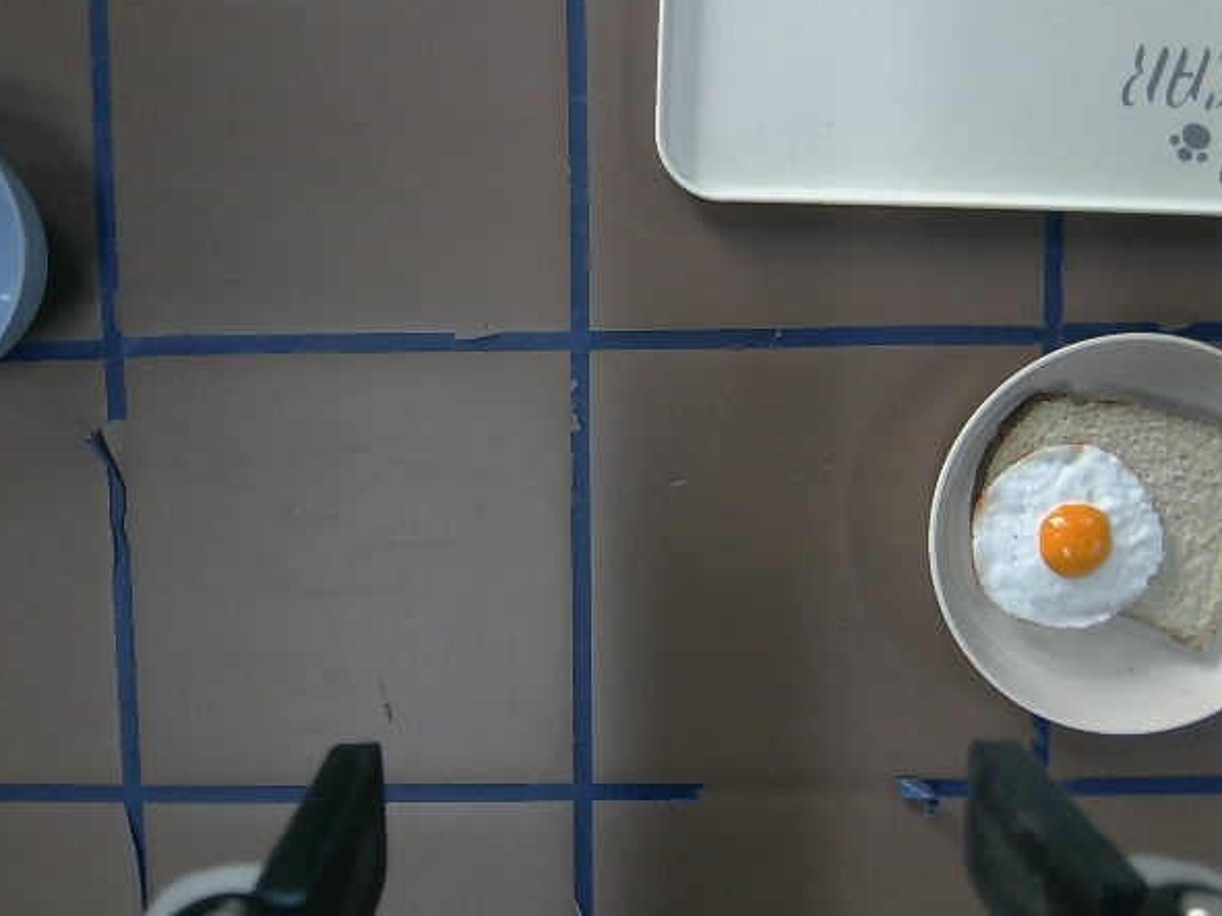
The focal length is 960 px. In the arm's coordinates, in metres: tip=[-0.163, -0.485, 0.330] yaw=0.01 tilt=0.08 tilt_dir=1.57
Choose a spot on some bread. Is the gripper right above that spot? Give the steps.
Bread: at (1192, 466)
Where the gripper would land: (622, 514)
Gap right in the picture ≈ 0.284 m
Gap up in the picture ≈ 0.020 m
Picture right, in the arm's axes = (cos(yaw), sin(yaw)) = (cos(0.01), sin(0.01)) = (1.000, 0.010)
Picture up, in the arm's axes = (-sin(yaw), cos(yaw)) = (-0.010, 1.000)
Move = gap right × picture right + gap up × picture up = 0.284 × (1.000, 0.010) + 0.020 × (-0.010, 1.000) = (0.284, 0.023) m
New position = tip + move = (-0.163, -0.485) + (0.284, 0.023) = (0.121, -0.462) m
Length of the move = √(0.284² + 0.023²) = 0.285 m
Lined up (within 0.02 m)? 0.285 ≥ 0.02, so no
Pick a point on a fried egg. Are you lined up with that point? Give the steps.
Fried egg: at (1067, 528)
Where the gripper would land: (622, 514)
Gap right in the picture ≈ 0.216 m
Gap up in the picture ≈ -0.007 m
Picture right, in the arm's axes = (cos(yaw), sin(yaw)) = (cos(0.01), sin(0.01)) = (1.000, 0.010)
Picture up, in the arm's axes = (-sin(yaw), cos(yaw)) = (-0.010, 1.000)
Move = gap right × picture right + gap up × picture up = 0.216 × (1.000, 0.010) + (-0.007) × (-0.010, 1.000) = (0.216, -0.005) m
New position = tip + move = (-0.163, -0.485) + (0.216, -0.005) = (0.053, -0.490) m
Length of the move = √(0.216² + (-0.005)²) = 0.216 m
Lined up (within 0.02 m)? 0.216 ≥ 0.02, so no
